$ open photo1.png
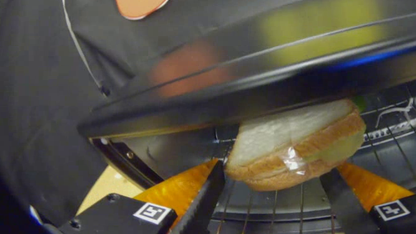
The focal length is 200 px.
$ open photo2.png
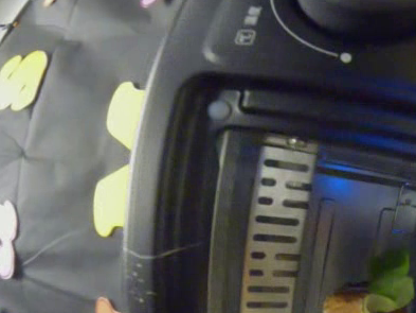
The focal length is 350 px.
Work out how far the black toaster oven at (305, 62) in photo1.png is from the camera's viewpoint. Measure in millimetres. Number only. 46
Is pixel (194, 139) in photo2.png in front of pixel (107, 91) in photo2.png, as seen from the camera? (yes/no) yes
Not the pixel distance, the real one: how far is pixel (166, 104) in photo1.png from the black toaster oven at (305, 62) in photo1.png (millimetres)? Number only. 50
